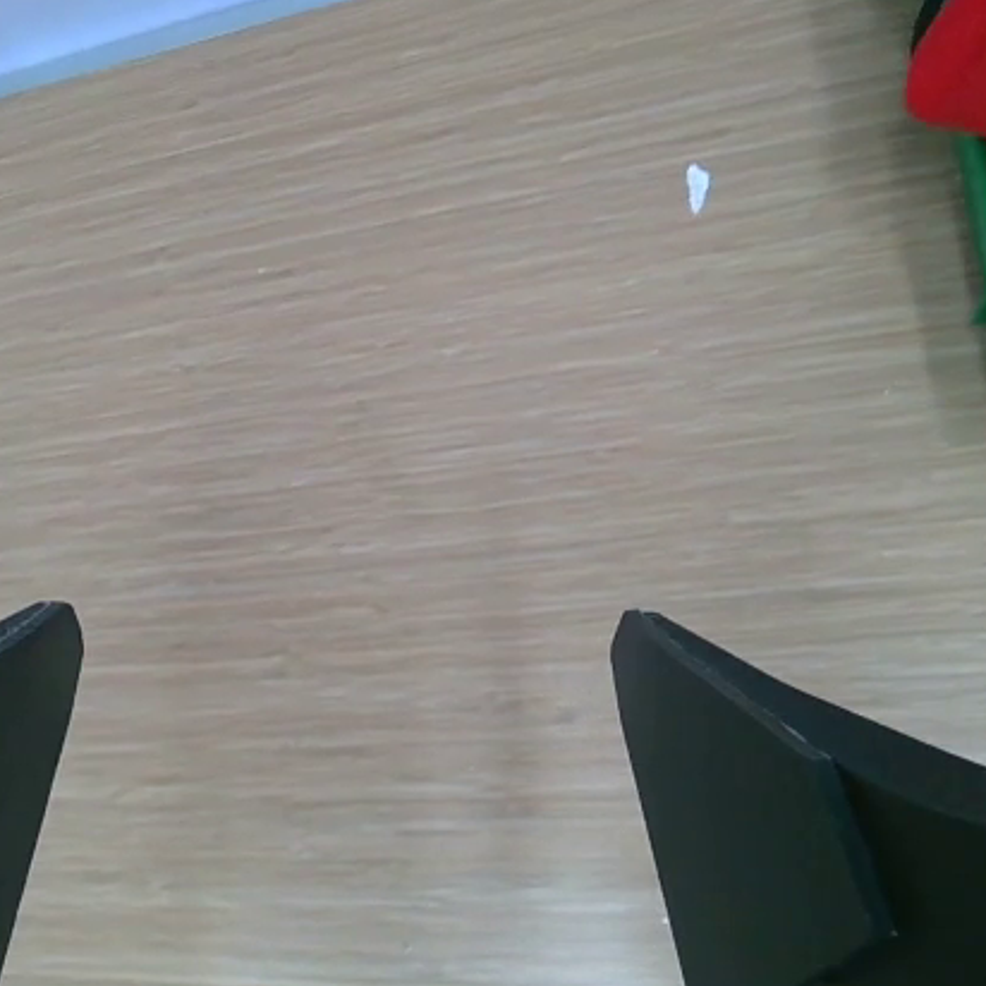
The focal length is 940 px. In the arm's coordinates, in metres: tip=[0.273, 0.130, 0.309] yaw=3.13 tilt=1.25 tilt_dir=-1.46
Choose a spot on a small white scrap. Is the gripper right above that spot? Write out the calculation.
Small white scrap: at (700, 178)
Spot straight below the gripper: (576, 783)
Gap right in the picture ≈ 0.086 m
Gap up in the picture ≈ 0.297 m
Picture right, in the arm's axes = (cos(yaw), sin(yaw)) = (cos(3.13), sin(3.13)) = (-1.000, 0.012)
Picture up, in the arm's axes = (-sin(yaw), cos(yaw)) = (-0.012, -1.000)
Move = gap right · picture right + gap up · picture up = 0.086 · (-1.000, 0.012) + 0.297 · (-0.012, -1.000) = (-0.090, -0.296) m
Goal = tip + move = (0.273, 0.130) + (-0.090, -0.296) = (0.183, -0.166) m
Distance to move = √((-0.090)² + (-0.296)²) = 0.309 m
Lined up (within 0.02 m)? 0.309 ≥ 0.02, so no
